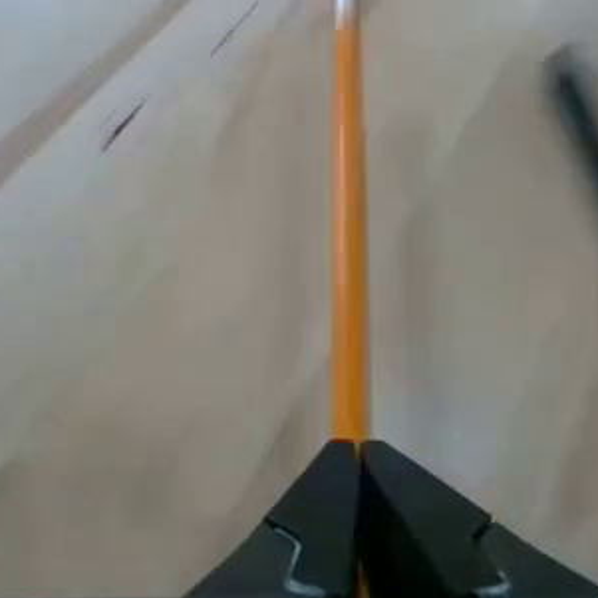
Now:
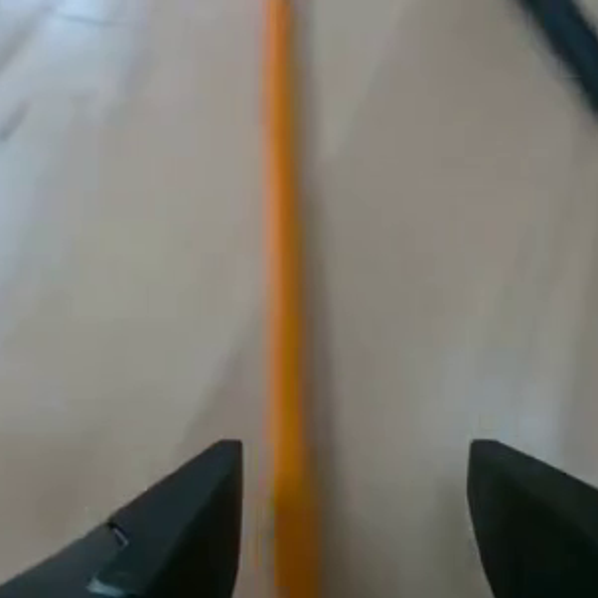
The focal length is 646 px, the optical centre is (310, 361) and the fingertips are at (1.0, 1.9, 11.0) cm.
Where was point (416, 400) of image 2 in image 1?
[448, 465]
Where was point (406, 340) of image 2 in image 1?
[443, 413]
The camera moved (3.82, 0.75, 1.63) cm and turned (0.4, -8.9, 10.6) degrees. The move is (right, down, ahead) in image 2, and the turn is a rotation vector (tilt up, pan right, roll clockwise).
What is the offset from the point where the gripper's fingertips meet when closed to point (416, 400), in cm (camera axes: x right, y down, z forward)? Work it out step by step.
Same point in image 1: (448, 465)
Lens distortion: small
Corrected for the turn = (448, 465) rotated by (-0.4, 8.9, -10.6) degrees = (576, 437)
Shift in x = 576 - 416 = 160 px
Pixels from centre = 576 - 310 = 266 px
Depth = (focal length * move right - pixels from centre * move ahead) / shift = (646 * 3.82 - 266 * 1.63) / 160 = (2467.72 - 433.58) / 160 = 2034.14 / 160 = 12.7 cm
Right of the camera = (x - centre x) * depth / focal length = (416 - 310) * 12.7 / 646 = 2.1 cm
Down from the camera = (y - centre y) * depth / focal length = (400 - 361) * 12.7 / 646 = 0.8 cm
From the fingertips = (right, down, depth) - fingertips = (2.1, 0.8, 12.7) - (1.0, 1.9, 11.0) = (1.1, -1.1, 1.7) cm
Between the fingers? no
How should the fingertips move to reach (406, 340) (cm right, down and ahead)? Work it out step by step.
Same point in image 1: (443, 413)
Lens distortion: small
Corrected for the turn = (443, 413) rotated by (-0.4, 8.9, -10.6) degrees = (560, 384)
Shift in x = 560 - 406 = 154 px
Pixels from centre = 560 - 310 = 250 px
Depth = (focal length * move right - pixels from centre * move ahead) / shift = (646 * 3.82 - 250 * 1.63) / 154 = (2467.72 - 407.5) / 154 = 2060.22 / 154 = 13.4 cm
Right of the camera = (x - centre x) * depth / focal length = (406 - 310) * 13.4 / 646 = 2.0 cm
Down from the camera = (y - centre y) * depth / focal length = (340 - 361) * 13.4 / 646 = -0.4 cm
From the fingertips = (right, down, depth) - fingertips = (2.0, -0.4, 13.4) - (1.0, 1.9, 11.0) = (1.0, -2.3, 2.4) cm
Between the fingers? no
